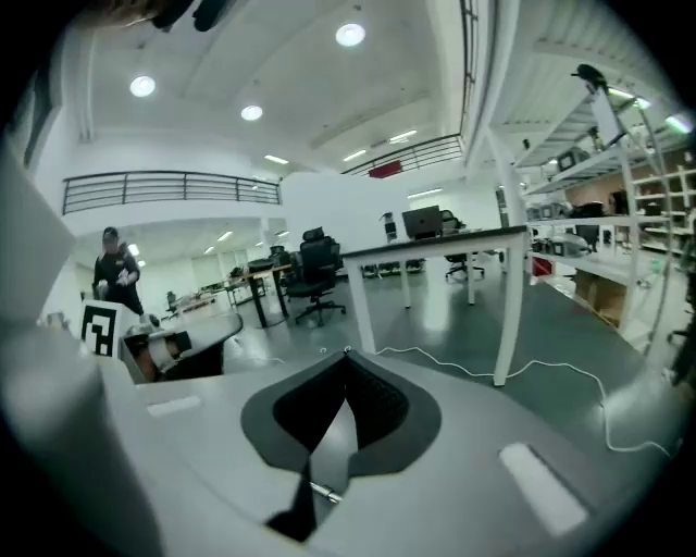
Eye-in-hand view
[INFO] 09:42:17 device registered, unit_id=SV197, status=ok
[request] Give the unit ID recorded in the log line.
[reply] SV197
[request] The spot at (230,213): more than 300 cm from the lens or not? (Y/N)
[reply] Y
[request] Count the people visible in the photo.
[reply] There is one person visible, standing on the left.
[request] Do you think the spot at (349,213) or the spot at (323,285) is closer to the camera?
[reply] The spot at (323,285) is closer to the camera.
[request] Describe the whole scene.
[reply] A wide fisheye view shows a bright indoor workspace with white walls, a grey-green floor and a railed upper level. Desks and black office chairs stand in the middle, metal shelves full of items line the right side, and a person in dark clothes stands on the left near a black and white square marker. The dark fingers of a gripper are in the foreground.
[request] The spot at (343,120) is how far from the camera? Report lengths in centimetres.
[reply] The spot at (343,120) sits about 464 cm away.
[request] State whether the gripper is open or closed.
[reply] Mostly closed, tips together
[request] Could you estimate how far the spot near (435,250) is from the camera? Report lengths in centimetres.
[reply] The depth is 58 cm.
